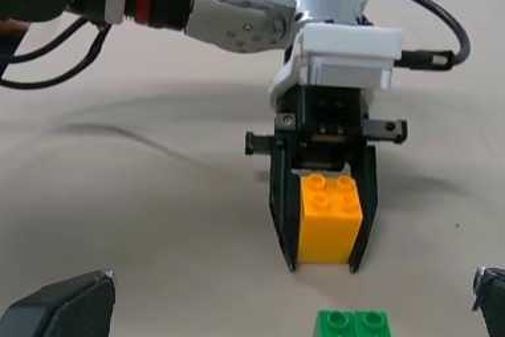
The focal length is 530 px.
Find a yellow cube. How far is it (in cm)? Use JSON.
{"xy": [330, 211], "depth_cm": 26.9}
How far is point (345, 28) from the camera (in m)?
0.236
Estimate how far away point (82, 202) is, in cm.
32.3
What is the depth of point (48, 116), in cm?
38.9
